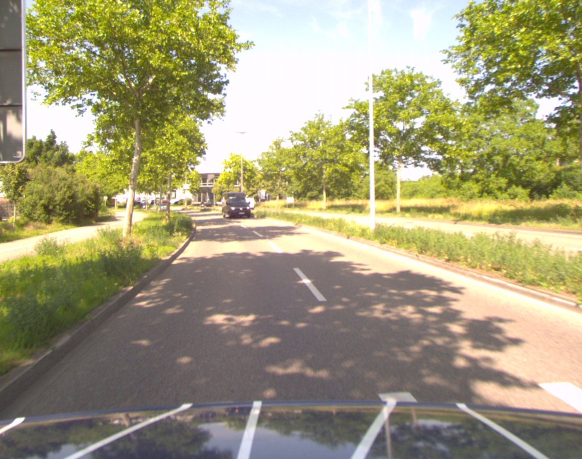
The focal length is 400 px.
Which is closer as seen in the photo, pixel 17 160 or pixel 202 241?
pixel 17 160

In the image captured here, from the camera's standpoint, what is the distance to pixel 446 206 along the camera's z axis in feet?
131

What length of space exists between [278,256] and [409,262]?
3.89 meters

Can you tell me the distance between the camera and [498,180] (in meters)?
46.2

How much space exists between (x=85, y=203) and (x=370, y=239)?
22967mm

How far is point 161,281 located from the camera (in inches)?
340

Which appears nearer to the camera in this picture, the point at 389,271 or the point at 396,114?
the point at 389,271

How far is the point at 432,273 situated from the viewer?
896 centimetres

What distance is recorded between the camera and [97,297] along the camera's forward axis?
19.3 ft

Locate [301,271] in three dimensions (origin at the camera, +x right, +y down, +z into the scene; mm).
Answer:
(184, 982, 9626)

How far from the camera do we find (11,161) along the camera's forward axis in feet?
16.7

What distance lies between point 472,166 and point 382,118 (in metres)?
20.1

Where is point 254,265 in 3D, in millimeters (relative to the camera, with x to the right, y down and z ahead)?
(-1035, 937, 10563)

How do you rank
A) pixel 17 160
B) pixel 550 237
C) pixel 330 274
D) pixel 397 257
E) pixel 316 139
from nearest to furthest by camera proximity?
pixel 17 160
pixel 330 274
pixel 397 257
pixel 550 237
pixel 316 139

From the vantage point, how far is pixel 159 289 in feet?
25.8

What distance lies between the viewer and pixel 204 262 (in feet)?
37.0

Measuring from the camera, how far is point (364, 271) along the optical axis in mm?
9429

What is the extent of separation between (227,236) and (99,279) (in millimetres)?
11395

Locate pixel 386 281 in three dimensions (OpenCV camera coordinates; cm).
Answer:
(188, 102, 832)

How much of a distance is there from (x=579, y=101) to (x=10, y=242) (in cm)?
2466

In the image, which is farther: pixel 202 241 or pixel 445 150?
pixel 445 150

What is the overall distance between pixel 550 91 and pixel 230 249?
1535cm

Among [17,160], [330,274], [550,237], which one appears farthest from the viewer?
[550,237]
